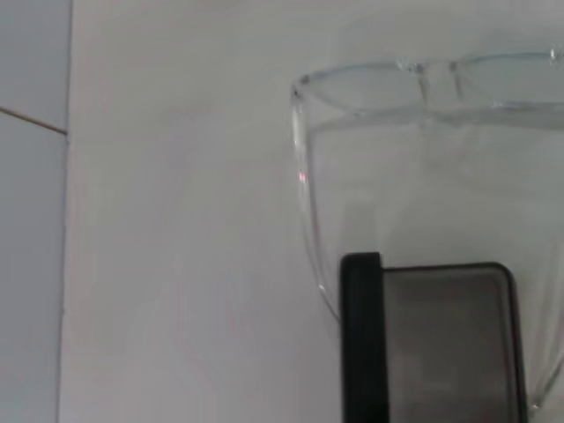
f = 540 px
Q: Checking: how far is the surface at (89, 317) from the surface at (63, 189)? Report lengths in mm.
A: about 107 mm
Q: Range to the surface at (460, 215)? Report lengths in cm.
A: about 26.9 cm
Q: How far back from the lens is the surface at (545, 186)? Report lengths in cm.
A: about 25.1 cm
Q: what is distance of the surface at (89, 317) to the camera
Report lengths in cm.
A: about 39.4 cm
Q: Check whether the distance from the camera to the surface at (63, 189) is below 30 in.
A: yes
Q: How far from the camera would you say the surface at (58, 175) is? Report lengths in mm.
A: about 428 mm
